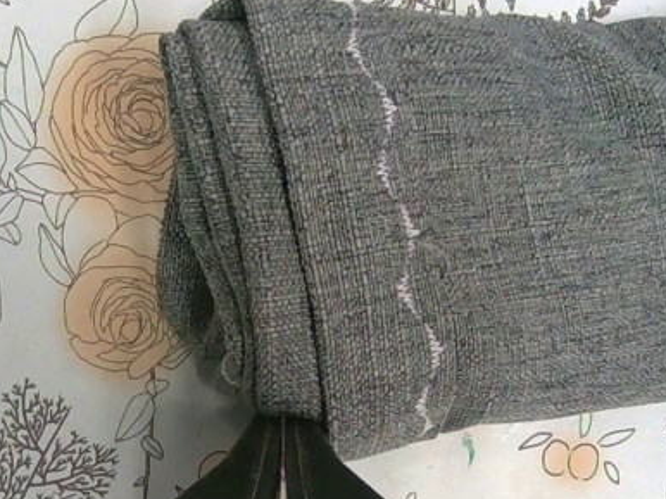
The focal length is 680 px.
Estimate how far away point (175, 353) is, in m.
0.149
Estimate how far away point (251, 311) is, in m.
0.118
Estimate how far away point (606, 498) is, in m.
0.173
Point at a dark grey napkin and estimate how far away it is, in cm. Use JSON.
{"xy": [444, 223], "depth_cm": 12.5}
